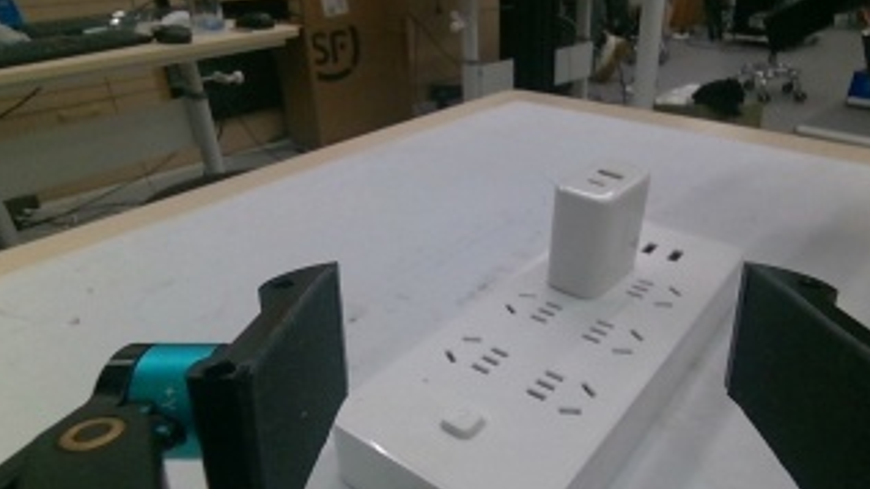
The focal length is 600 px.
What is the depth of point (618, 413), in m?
0.210
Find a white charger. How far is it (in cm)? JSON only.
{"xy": [599, 199], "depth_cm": 24.6}
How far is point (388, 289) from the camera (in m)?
0.340
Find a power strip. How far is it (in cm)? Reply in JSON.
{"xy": [500, 421], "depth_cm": 20.6}
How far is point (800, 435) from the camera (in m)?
0.089
